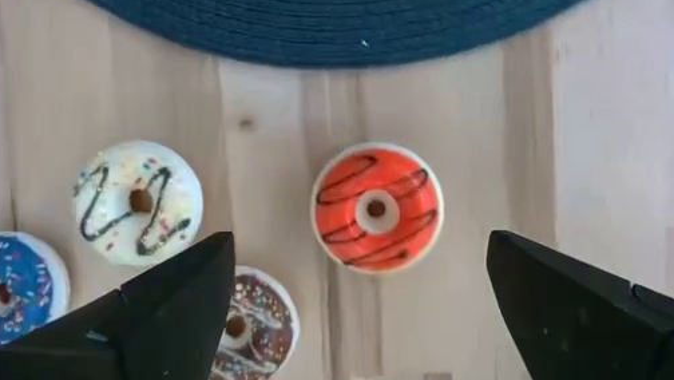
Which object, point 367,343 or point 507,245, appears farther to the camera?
point 367,343

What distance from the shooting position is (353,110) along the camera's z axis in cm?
17.2

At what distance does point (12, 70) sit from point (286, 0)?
11.6 cm

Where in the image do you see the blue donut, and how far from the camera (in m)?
(3, 287), 0.170 m

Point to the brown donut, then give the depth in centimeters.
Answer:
[254,324], 16.6 centimeters

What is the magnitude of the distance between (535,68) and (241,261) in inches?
5.53

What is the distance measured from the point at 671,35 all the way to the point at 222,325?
0.191 meters

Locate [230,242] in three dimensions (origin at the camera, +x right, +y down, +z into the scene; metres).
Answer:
(-0.025, 0.012, 0.102)

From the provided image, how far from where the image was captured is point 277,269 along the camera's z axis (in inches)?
7.12

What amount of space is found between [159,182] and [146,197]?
1.3 centimetres

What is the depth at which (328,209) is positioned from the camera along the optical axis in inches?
6.27

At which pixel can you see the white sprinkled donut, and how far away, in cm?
(135,201), 16.9 cm

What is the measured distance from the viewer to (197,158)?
0.176 meters

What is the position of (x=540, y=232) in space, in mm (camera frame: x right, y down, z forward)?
(82, 17, 176)

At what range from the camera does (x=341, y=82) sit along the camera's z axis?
171mm

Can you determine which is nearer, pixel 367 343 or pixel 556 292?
pixel 556 292

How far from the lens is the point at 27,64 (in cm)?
17.3

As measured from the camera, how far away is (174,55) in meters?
0.172

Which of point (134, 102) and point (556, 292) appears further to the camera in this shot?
point (134, 102)

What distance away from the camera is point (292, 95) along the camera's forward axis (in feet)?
0.565

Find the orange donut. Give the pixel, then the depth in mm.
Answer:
[376, 208], 160 mm
